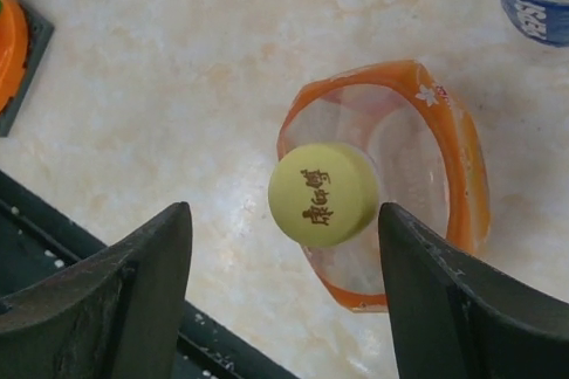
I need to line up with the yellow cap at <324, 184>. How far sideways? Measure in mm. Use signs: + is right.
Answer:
11
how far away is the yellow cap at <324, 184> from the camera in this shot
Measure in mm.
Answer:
145
